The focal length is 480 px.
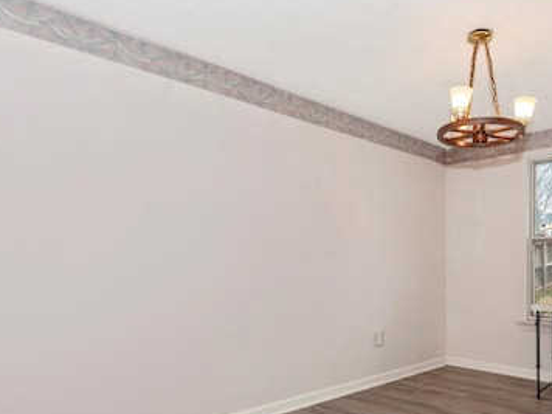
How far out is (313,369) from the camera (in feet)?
13.2

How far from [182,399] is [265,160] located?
1879 mm

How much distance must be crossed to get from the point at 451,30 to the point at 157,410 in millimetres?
3039

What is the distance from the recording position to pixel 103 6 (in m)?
2.99

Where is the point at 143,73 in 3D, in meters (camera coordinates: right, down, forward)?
(-0.83, -0.84, 3.34)

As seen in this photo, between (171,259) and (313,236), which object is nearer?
(171,259)

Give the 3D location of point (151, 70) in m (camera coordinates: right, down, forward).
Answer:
(-0.79, -0.87, 3.37)

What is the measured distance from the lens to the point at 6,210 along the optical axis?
9.07ft

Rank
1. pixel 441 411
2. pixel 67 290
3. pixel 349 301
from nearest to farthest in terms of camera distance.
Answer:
pixel 67 290
pixel 441 411
pixel 349 301

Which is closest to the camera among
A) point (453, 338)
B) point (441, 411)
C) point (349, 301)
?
point (441, 411)

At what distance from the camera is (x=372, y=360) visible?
4.50 m

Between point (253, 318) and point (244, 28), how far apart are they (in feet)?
6.60

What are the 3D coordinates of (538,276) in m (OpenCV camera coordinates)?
(2.78, 0.73, 4.68)

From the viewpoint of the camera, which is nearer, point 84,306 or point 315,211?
point 84,306

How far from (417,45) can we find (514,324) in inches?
126

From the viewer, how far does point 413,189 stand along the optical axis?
5.10m

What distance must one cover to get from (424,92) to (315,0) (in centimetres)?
154

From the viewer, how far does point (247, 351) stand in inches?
142

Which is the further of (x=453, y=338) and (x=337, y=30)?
(x=453, y=338)

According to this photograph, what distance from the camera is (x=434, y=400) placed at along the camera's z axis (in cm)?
391

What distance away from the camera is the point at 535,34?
2908 mm

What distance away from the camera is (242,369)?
3559mm

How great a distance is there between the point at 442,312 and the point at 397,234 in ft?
4.02
